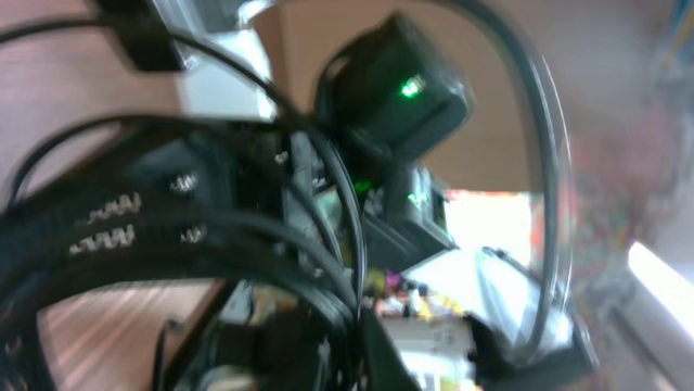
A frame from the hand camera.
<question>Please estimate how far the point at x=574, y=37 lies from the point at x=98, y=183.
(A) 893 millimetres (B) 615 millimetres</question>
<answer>A</answer>
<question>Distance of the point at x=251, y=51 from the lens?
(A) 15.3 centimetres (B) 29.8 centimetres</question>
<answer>A</answer>
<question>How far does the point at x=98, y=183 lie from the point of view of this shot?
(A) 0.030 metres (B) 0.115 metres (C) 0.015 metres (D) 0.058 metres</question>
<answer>B</answer>
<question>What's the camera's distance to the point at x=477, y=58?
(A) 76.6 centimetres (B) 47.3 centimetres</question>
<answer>A</answer>
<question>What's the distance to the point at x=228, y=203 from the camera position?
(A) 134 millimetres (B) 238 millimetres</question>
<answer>A</answer>
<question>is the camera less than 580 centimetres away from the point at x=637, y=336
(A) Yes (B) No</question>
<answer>A</answer>
